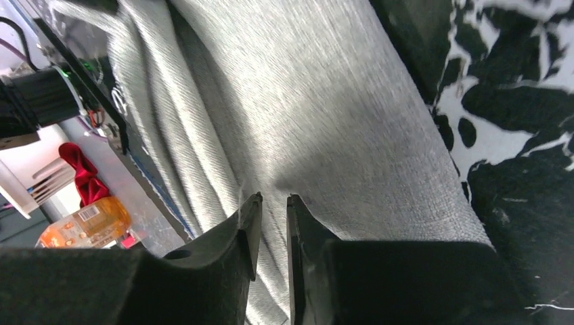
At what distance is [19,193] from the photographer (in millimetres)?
633

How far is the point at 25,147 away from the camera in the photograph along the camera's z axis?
60.4cm

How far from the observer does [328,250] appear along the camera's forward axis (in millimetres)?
41

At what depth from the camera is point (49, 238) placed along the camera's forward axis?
1.863 ft

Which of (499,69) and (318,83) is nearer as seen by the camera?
(499,69)

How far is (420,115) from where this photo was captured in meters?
0.094

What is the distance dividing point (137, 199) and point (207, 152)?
397mm

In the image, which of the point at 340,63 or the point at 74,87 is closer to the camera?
the point at 340,63

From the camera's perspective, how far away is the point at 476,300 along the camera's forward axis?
3.0 cm

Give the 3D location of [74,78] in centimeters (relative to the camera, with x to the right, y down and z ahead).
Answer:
(-25.9, -10.6, 35.2)

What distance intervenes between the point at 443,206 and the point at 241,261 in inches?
2.90

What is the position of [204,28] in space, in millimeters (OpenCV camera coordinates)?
(-37, -61, 129)

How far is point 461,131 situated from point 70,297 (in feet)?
0.332

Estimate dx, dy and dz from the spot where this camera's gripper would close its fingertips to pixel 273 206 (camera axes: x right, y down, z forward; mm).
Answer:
(0, 6, 19)

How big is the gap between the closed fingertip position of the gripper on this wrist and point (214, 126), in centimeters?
5.1

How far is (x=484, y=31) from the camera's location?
0.075m

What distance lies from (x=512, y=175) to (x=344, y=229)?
0.071 metres

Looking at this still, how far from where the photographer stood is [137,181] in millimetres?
416

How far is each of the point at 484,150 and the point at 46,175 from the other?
834 mm

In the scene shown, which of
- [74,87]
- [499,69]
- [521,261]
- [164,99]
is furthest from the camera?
[74,87]

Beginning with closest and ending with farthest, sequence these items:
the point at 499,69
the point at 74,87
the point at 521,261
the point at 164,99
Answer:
the point at 499,69 → the point at 521,261 → the point at 164,99 → the point at 74,87

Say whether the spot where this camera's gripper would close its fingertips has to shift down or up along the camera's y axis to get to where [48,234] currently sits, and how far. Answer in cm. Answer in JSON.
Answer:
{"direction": "down", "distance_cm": 11.8}

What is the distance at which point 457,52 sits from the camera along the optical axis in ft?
0.268

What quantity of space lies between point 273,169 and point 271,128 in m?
0.024

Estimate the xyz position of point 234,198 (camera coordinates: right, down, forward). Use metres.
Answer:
(-0.029, 0.018, 0.160)

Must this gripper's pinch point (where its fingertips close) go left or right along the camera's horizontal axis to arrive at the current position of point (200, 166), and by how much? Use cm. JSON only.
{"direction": "left", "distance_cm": 3.9}
